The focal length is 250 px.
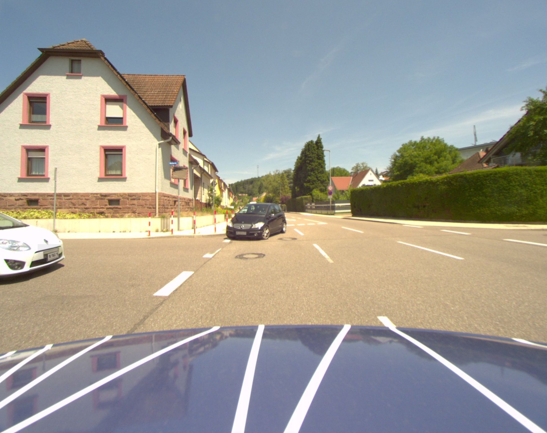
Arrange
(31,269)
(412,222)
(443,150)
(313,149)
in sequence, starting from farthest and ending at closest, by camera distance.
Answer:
(443,150)
(313,149)
(412,222)
(31,269)

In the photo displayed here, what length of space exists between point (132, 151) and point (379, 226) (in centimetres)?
1465

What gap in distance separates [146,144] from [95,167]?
2.91 meters

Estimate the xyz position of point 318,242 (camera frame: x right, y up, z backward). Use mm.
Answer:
(1727, -1002, -10111)

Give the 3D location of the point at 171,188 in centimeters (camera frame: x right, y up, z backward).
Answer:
(-639, 175, -1539)

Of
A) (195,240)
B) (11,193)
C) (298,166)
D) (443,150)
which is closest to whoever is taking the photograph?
(195,240)

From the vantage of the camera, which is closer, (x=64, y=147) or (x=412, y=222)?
(x=64, y=147)

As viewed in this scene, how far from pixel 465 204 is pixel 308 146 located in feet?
117

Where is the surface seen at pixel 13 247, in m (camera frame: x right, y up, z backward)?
(-4.88, -0.58, -4.57)

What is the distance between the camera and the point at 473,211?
48.2ft

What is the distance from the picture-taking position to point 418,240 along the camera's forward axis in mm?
9929

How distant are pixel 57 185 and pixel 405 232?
17639 mm

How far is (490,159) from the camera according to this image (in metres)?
26.0

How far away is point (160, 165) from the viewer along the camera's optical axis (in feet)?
43.7

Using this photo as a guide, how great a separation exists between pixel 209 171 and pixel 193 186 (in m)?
11.3

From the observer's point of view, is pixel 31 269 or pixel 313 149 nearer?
pixel 31 269

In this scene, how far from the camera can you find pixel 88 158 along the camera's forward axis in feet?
42.2

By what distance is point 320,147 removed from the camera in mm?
47824

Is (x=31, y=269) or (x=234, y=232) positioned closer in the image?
(x=31, y=269)

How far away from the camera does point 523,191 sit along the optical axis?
13.6 metres

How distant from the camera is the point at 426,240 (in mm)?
9946

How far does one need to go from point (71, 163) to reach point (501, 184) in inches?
895

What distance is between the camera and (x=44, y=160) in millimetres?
12557
